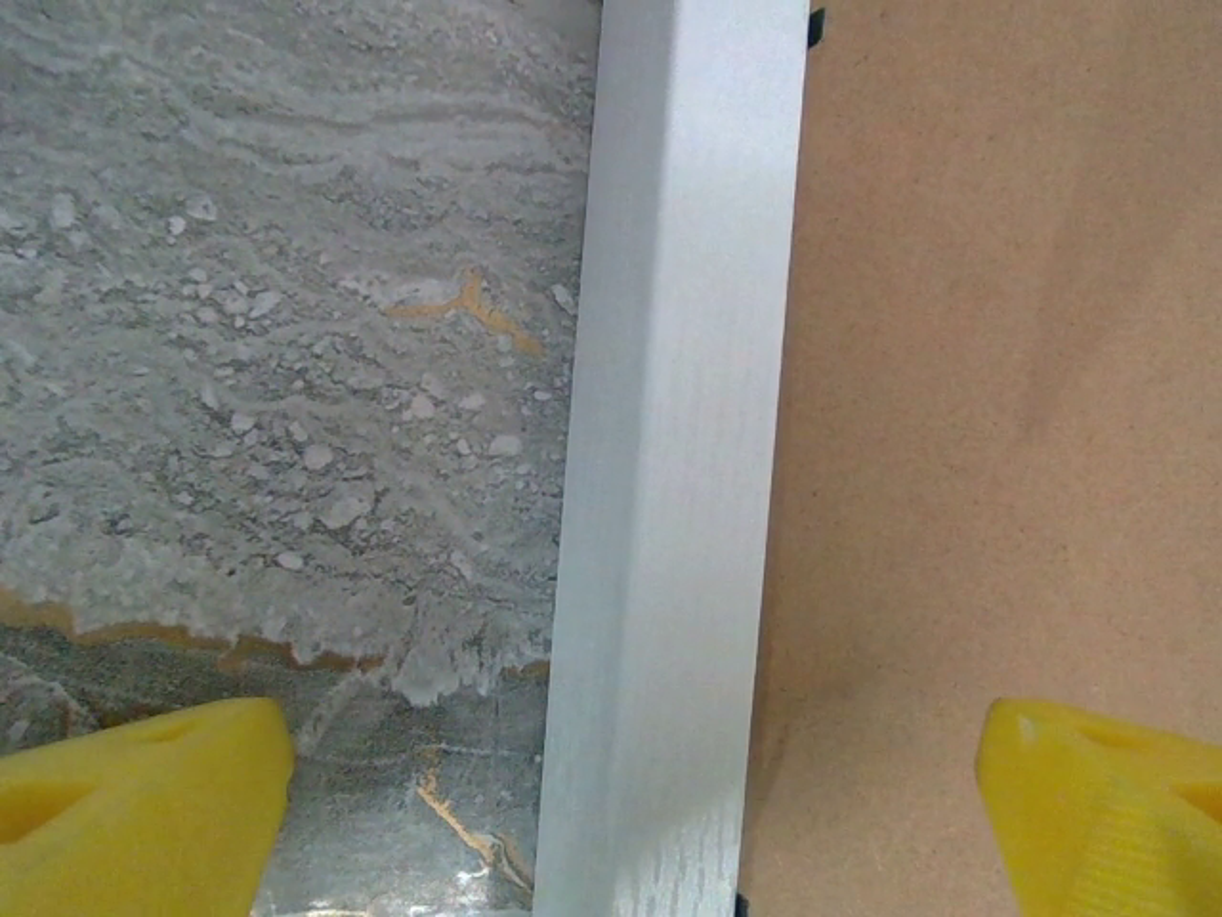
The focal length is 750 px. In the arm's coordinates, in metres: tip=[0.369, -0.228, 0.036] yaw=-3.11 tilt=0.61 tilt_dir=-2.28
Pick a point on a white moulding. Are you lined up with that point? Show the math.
White moulding: at (697, 104)
Spot straight below the gripper: (631, 741)
Offset right in the picture ≈ 0.003 m
Offset up in the picture ≈ 0.075 m
Picture right, in the arm's axes = (cos(yaw), sin(yaw)) = (cos(-3.11), sin(-3.11)) = (-1.000, -0.032)
Picture up, in the arm's axes = (-sin(yaw), cos(yaw)) = (0.032, -1.000)
Move = offset right * picture right + offset up * picture up = 0.003 * (-1.000, -0.032) + 0.075 * (0.032, -1.000) = (-0.001, -0.075) m
Target = tip + move = (0.369, -0.228) + (-0.001, -0.075) = (0.368, -0.303) m
Distance to move = sqrt((-0.001)^2 + (-0.075)^2) = 0.075 m
Lined up (within 0.02 m)? 0.075 >= 0.02, so no
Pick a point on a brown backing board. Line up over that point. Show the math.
Brown backing board: at (999, 497)
Spot straight below the gripper: (631, 741)
Offset right in the picture ≈ 0.084 m
Offset up in the picture ≈ 0.026 m
Picture right, in the arm's axes = (cos(yaw), sin(yaw)) = (cos(-3.11), sin(-3.11)) = (-1.000, -0.032)
Picture up, in the arm's axes = (-sin(yaw), cos(yaw)) = (0.032, -1.000)
Move = offset right * picture right + offset up * picture up = 0.084 * (-1.000, -0.032) + 0.026 * (0.032, -1.000) = (-0.083, -0.029) m
Target = tip + move = (0.369, -0.228) + (-0.083, -0.029) = (0.286, -0.257) m
Distance to move = sqrt((-0.083)^2 + (-0.029)^2) = 0.088 m
Lined up before moving (within 0.02 m)? 0.088 >= 0.02, so no
